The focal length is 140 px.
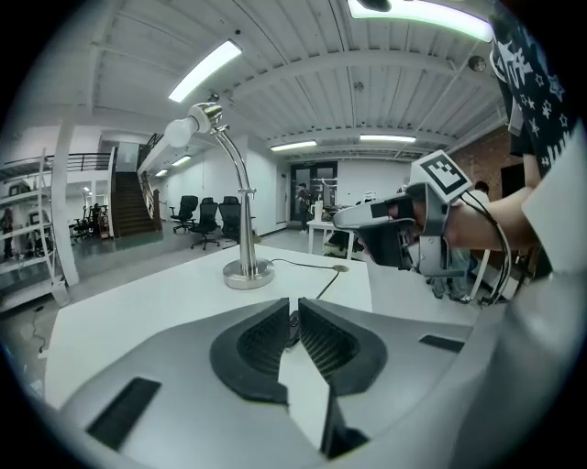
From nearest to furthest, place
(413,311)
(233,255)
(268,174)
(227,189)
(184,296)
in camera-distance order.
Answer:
(184,296)
(233,255)
(413,311)
(227,189)
(268,174)

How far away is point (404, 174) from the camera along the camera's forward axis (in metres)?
3.71

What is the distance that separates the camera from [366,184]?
423.8 cm

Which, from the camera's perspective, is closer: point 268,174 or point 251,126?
point 251,126

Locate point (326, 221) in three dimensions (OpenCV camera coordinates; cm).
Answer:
(44.9, -16.9, 197.6)

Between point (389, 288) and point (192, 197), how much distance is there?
523.0 centimetres

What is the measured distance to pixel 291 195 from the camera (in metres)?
5.33

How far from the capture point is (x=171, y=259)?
84.11 inches

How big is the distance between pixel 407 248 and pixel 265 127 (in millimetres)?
3839

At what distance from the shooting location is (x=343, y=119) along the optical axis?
2397 millimetres

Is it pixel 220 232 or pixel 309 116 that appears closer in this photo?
pixel 309 116

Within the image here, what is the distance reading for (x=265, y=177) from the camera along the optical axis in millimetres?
3921

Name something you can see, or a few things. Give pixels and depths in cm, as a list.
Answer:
- silver desk lamp (245, 193): 33.1 cm

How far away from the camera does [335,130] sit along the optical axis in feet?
9.25

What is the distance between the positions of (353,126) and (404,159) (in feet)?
7.15

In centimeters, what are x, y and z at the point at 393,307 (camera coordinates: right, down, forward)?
(109.7, 83.2, 123.6)

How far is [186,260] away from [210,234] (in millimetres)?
1300

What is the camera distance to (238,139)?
3119mm
